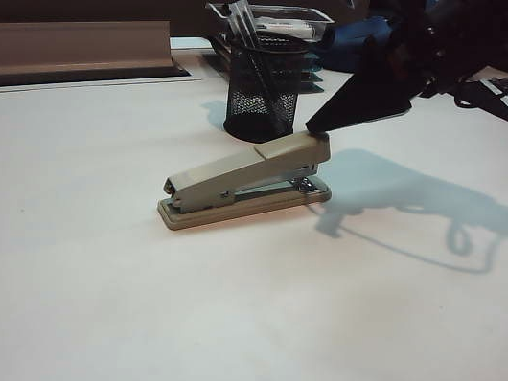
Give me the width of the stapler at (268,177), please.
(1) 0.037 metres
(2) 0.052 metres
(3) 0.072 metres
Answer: (2)
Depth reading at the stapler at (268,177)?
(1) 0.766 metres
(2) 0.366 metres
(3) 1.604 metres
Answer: (2)
